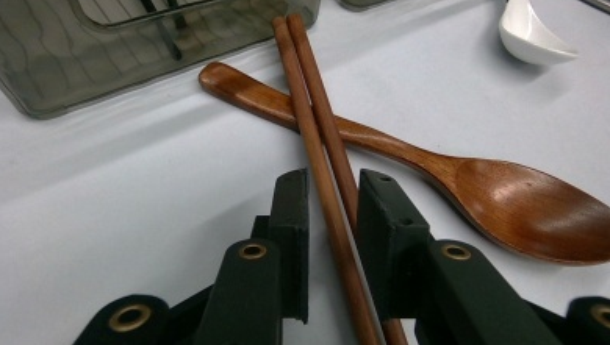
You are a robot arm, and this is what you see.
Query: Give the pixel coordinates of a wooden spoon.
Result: [518, 206]
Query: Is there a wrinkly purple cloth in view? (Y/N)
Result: N
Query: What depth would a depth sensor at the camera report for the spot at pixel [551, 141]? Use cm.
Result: Roughly 17.6 cm from the viewpoint.
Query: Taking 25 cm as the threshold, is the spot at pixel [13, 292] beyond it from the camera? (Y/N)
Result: N
